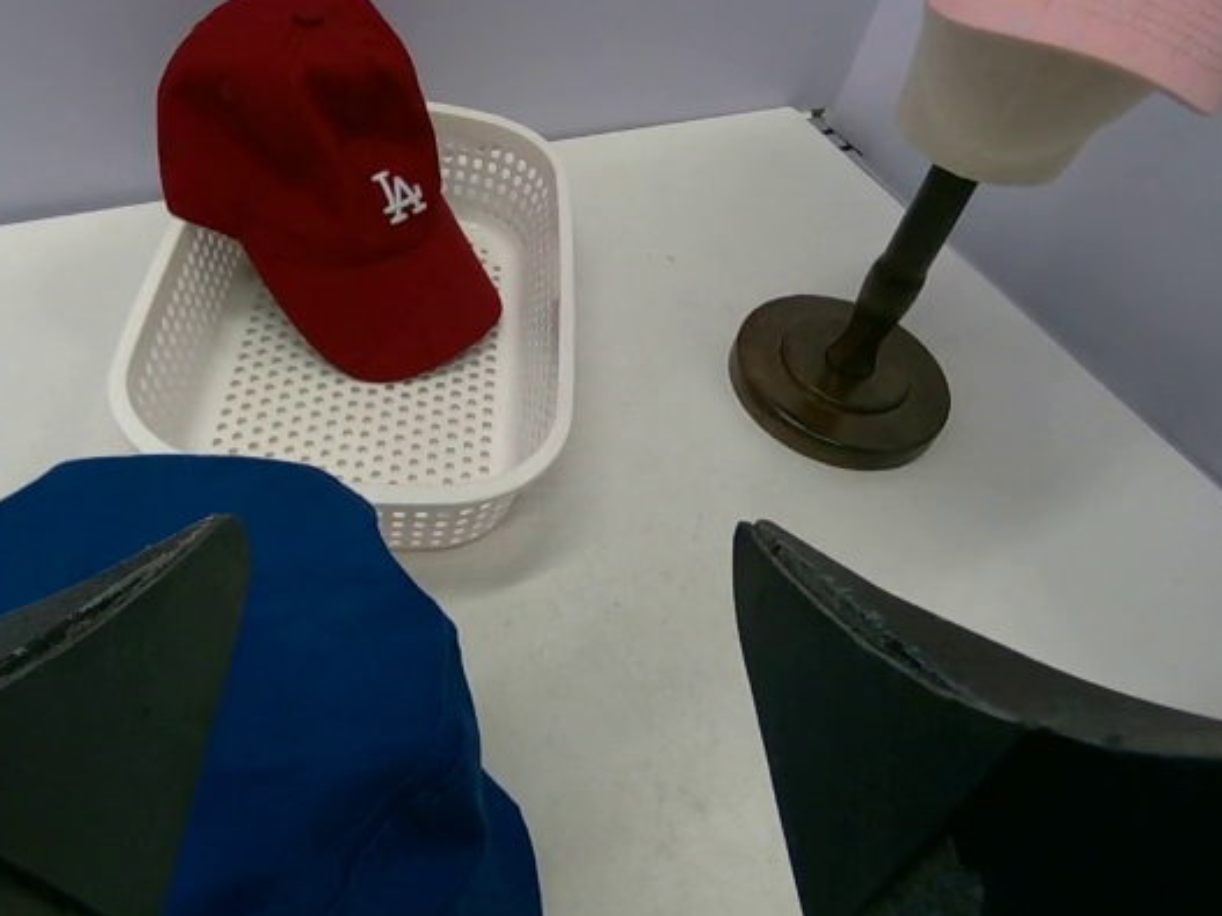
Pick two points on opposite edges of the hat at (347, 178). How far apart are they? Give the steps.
Actual size ≈ 14.9 cm
Endpoints: (211, 229), (435, 146)
Size in pixels = √((435 − 211)² + (229 − 146)²) = 239 px
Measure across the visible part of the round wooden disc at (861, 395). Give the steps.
Actual size ≈ 14.8 cm
Endpoints: (739, 337), (937, 432)
Size in pixels = √((937 − 739)² + (432 − 337)²) = 220 px
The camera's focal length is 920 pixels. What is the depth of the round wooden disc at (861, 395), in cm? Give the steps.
Distance = focal length × actual size / size in pixels = 920 × 14.8 / 220 = 61.9 cm
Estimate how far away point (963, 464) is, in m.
0.625
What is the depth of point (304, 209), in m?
0.546
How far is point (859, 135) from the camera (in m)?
0.925
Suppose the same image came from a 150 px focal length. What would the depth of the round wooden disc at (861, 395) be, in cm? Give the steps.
Distance = focal length × actual size / size in pixels = 150 × 14.8 / 220 = 10.1 cm
